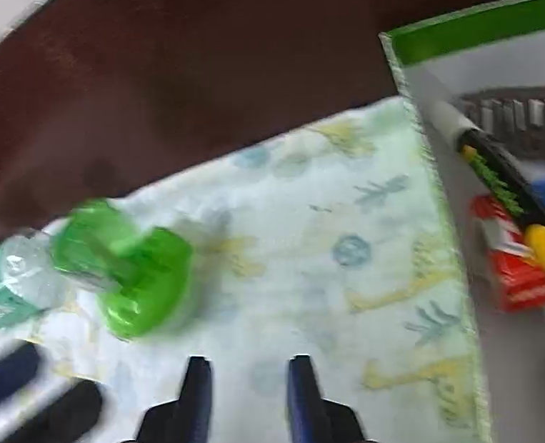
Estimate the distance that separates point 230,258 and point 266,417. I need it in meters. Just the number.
0.10

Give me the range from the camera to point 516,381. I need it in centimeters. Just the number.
15

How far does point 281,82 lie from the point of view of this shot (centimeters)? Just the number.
23

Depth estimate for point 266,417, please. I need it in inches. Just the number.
7

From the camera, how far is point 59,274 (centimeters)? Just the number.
31

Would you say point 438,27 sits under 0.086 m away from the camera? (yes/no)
no

